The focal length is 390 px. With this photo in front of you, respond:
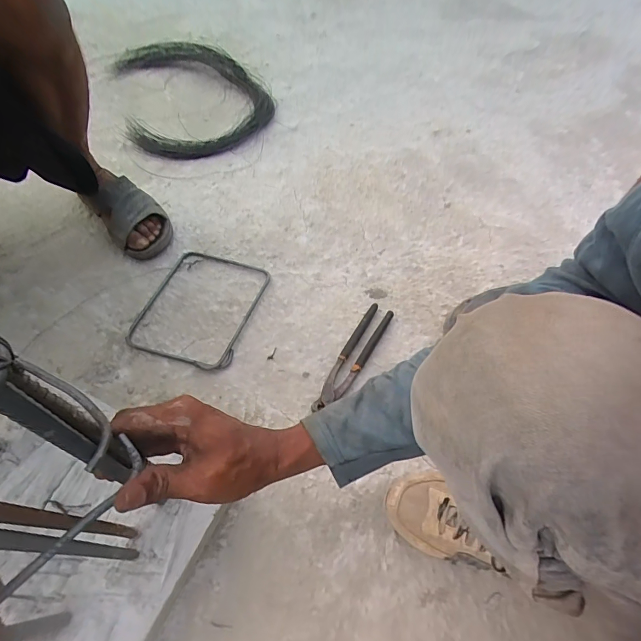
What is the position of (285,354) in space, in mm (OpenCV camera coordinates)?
(-57, 55, 635)

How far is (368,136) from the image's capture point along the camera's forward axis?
3.188 feet

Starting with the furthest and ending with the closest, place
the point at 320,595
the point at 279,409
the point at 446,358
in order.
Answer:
1. the point at 279,409
2. the point at 320,595
3. the point at 446,358

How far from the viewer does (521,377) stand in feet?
0.524

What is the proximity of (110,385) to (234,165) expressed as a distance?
56.8cm

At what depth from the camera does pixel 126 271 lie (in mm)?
710

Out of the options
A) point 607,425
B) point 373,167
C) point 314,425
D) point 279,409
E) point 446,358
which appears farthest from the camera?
point 373,167

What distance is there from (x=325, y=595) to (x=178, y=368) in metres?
0.367

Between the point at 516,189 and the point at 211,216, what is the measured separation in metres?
0.697

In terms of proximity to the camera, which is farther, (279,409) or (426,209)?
(426,209)

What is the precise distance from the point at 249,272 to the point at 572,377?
2.048 ft

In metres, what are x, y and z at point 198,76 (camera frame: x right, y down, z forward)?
(-0.340, -0.677, 1.094)

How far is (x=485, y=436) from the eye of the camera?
166 mm

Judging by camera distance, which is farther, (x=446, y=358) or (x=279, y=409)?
(x=279, y=409)

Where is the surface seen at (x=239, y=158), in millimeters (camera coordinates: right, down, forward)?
(-189, -375, 914)

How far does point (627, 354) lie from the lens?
0.155 metres

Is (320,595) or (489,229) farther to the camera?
(489,229)

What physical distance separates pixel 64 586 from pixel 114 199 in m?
0.601

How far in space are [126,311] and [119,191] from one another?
0.800ft

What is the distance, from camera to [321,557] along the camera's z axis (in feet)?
1.616

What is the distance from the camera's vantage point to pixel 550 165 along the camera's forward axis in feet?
3.208

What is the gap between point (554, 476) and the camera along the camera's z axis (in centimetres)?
14.8

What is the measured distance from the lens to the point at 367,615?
461mm
